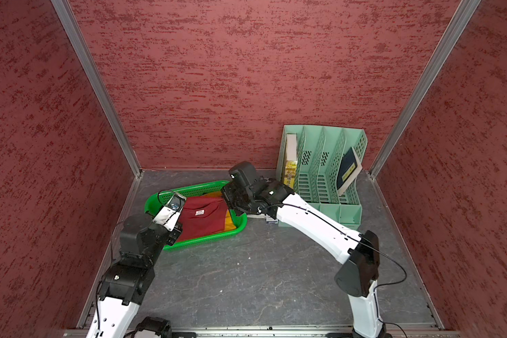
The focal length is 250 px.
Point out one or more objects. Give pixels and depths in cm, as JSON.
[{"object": "dark blue book in organizer", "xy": [350, 166], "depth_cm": 104.7}]
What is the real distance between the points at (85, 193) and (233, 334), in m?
0.700
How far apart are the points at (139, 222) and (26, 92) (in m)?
0.485
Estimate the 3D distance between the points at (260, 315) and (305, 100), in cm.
80.7
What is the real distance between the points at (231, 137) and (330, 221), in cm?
70.2
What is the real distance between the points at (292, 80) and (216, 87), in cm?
28.4
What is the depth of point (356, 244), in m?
0.500
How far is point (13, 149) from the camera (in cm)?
60.0
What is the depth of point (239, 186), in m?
0.637
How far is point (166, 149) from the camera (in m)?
1.177
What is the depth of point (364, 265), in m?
0.491
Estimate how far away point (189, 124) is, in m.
1.067
